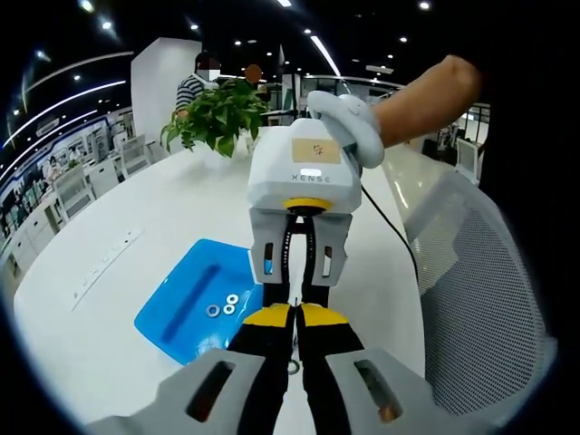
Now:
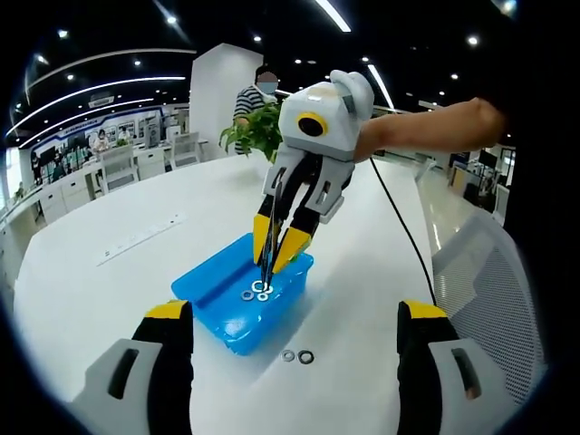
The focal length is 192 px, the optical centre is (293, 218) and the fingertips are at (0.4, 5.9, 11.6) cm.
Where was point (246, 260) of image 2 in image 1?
[204, 269]
